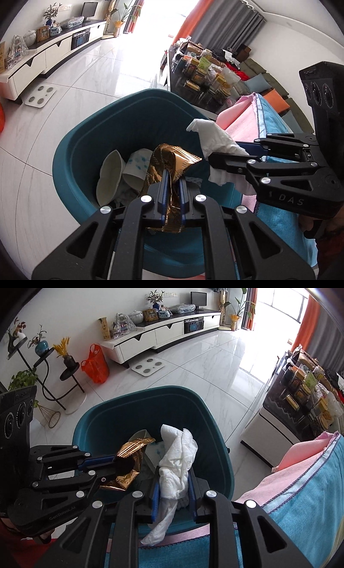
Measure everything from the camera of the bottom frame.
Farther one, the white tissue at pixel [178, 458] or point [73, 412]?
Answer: Point [73, 412].
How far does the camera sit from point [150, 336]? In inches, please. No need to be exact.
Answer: Around 45 inches.
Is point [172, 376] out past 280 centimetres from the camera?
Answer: No.
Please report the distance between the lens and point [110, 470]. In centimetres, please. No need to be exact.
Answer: Around 12 centimetres.
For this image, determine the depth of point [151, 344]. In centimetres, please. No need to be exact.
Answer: Around 124 centimetres.
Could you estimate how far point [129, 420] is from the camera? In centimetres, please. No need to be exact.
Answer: Around 22 centimetres.
